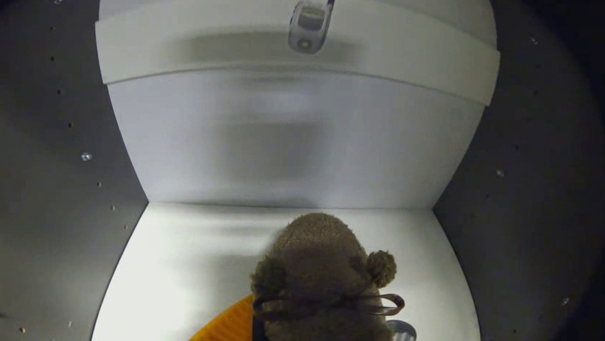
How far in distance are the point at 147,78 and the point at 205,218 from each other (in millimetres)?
158

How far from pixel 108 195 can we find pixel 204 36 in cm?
16.6

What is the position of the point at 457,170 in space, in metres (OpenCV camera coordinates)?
(0.169, -0.005, 0.219)

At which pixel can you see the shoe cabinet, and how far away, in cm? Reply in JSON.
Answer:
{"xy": [309, 140], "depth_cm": 18.9}

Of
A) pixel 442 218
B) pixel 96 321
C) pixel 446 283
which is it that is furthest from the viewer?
pixel 442 218

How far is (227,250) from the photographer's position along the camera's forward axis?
187 millimetres

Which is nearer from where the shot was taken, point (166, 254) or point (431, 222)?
point (166, 254)

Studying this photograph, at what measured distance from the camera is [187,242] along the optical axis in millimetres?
188

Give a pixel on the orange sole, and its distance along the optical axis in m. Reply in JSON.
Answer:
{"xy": [229, 333], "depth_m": 0.080}

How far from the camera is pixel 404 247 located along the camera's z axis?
20.6 cm

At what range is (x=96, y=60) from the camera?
114 mm

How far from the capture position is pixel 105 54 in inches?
4.48

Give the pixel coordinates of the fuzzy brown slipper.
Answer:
(319,271)

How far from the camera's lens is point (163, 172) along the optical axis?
0.197 meters

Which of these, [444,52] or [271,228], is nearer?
[444,52]

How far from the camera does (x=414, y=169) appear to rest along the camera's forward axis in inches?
8.54

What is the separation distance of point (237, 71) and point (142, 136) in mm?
103

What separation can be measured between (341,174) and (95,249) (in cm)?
22.7

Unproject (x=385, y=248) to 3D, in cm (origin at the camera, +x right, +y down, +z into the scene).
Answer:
(8.0, 8.1, 20.3)

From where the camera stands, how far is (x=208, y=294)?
147 millimetres

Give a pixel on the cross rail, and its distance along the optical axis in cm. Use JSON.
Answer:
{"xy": [207, 46], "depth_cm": 13.1}
